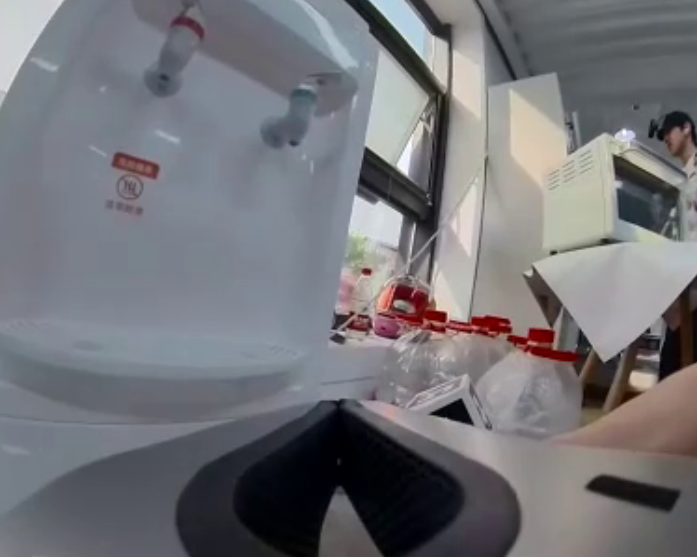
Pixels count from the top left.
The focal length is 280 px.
> how far is it the grey tap located at <295, 118> to the drip tray located at <142, 356>
Measure in centimetres.
21.0 cm
> dist the red tap located at <174, 51> to pixel <505, 313> in centimetres?
143.1 cm
> Of the drip tray located at <142, 356> and the grey tap located at <295, 118>, which sits deeper in the scene?
The grey tap
> what depth is the red tap located at <174, 51> at
Measure in centimetres.
13.4 cm
